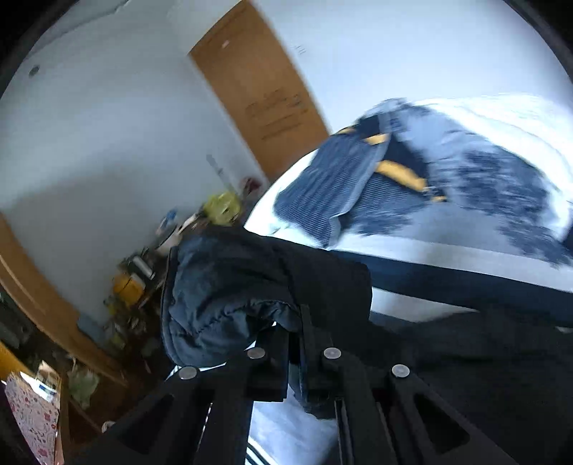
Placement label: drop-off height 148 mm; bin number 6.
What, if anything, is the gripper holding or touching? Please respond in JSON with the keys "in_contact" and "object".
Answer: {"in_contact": true, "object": "dark fabric"}
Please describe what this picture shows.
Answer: A black gripper is seen with dark fabric at its fingers in a tilted view of a bedroom, with more clothing and a patterned cover on a bed and a cluttered area in the background.
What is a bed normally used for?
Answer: A bed is normally used for sleeping or resting.
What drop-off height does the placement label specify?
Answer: 148 mm
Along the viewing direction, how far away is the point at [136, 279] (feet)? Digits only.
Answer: 3.6
